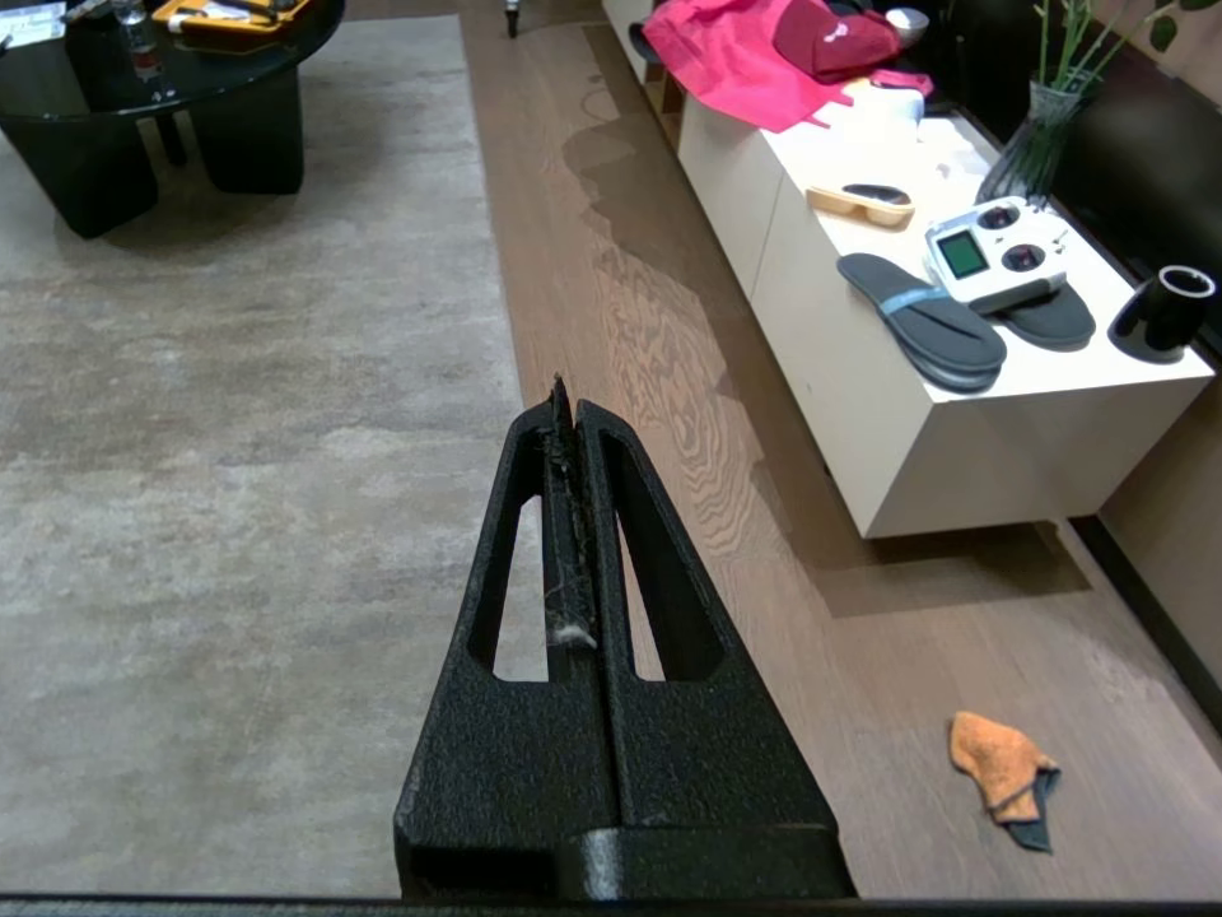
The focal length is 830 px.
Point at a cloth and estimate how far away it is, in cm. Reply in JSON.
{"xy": [999, 773], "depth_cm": 109.4}
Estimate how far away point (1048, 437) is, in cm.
111.7
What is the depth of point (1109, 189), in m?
1.266
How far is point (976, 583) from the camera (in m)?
1.331
